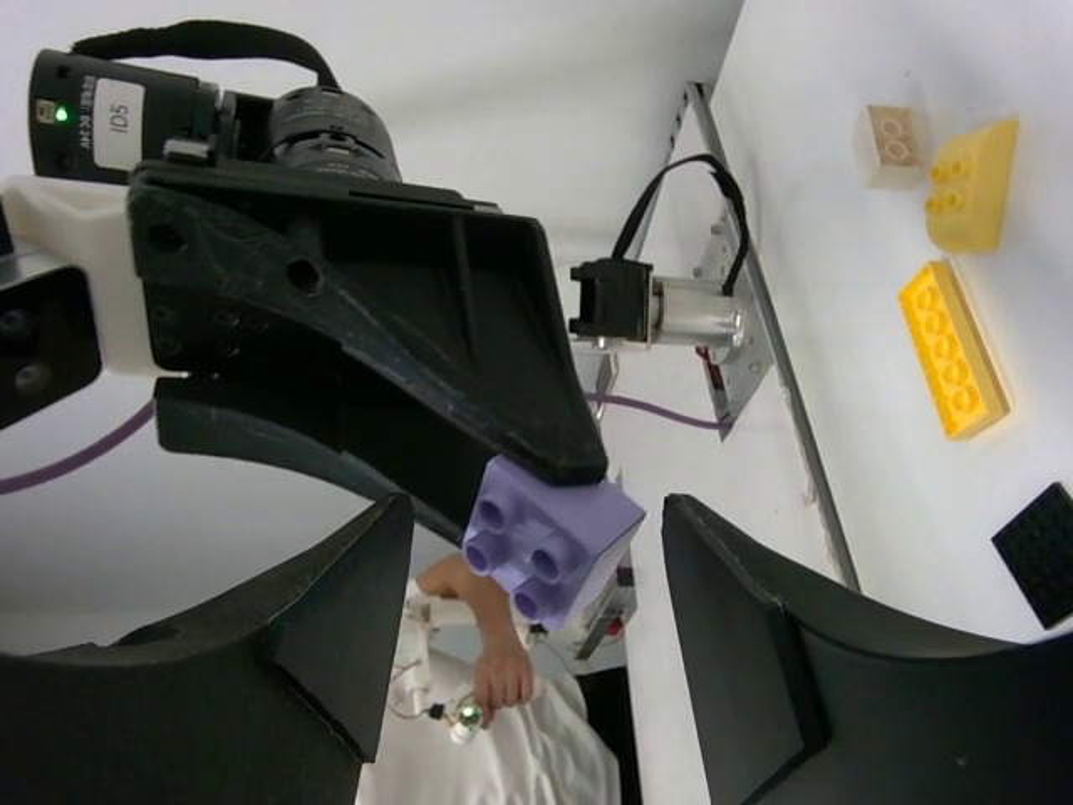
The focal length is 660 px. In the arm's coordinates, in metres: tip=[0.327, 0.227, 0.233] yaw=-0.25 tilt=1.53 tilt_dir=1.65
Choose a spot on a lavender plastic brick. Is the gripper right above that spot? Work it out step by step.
Lavender plastic brick: pixel (554, 544)
Going straight down, the gripper lands at: (536, 506)
Gap right in the picture: about 0.011 m
Gap up in the picture: about -0.011 m
Picture right, in the arm's axes = (cos(yaw), sin(yaw)) = (cos(-0.25), sin(-0.25)) = (0.969, -0.247)
Picture up, in the arm's axes = (-sin(yaw), cos(yaw)) = (0.247, 0.969)
Move = gap right * picture right + gap up * picture up = 0.011 * (0.969, -0.247) + (-0.011) * (0.247, 0.969) = (0.008, -0.013) m
Target = tip + move = (0.327, 0.227) + (0.008, -0.013) = (0.335, 0.214) m
Distance to move = sqrt(0.008^2 + (-0.013)^2) = 0.015 m
Lined up (within 0.02 m)? 0.015 < 0.02, so yes
